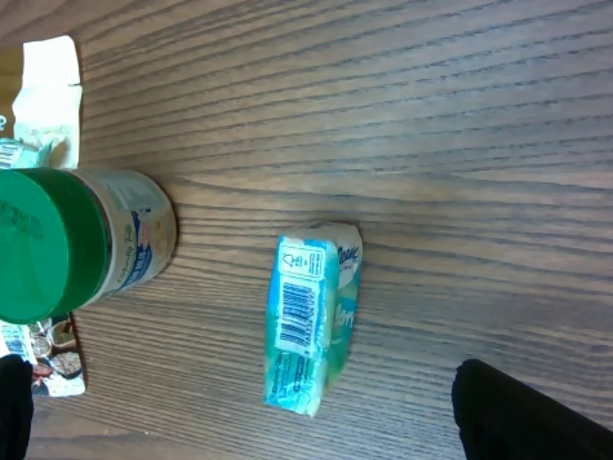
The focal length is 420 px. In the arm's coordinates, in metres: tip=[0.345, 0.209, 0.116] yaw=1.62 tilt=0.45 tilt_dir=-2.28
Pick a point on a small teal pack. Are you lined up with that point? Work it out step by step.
Small teal pack: pixel (311, 317)
Spot straight below the gripper: (315, 295)
Offset right in the image: about -0.001 m
Offset up in the image: about -0.010 m
Image right, in the arm's axes = (cos(yaw), sin(yaw)) = (cos(1.62), sin(1.62)) = (-0.049, 0.999)
Image up, in the arm's axes = (-sin(yaw), cos(yaw)) = (-0.999, -0.049)
Move = offset right * image right + offset up * image up = -0.001 * (-0.049, 0.999) + (-0.010) * (-0.999, -0.049) = (0.010, -0.001) m
New position = tip + move = (0.345, 0.209) + (0.010, -0.001) = (0.355, 0.208) m
Length of the move = sqrt(0.010^2 + (-0.001)^2) = 0.010 m
Lined up (within 0.02 m)? 0.010 < 0.02, so yes
